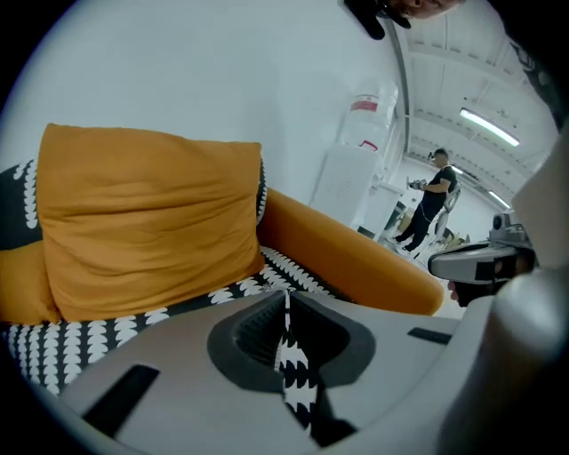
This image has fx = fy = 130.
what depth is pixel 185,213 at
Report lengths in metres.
0.227 metres
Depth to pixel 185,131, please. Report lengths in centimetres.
30.8 centimetres
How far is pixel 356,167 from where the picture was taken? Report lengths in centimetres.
66.3 centimetres
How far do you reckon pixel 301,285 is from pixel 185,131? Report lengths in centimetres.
57.7 centimetres
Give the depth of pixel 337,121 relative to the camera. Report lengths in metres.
0.732 metres
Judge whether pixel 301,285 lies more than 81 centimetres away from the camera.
no
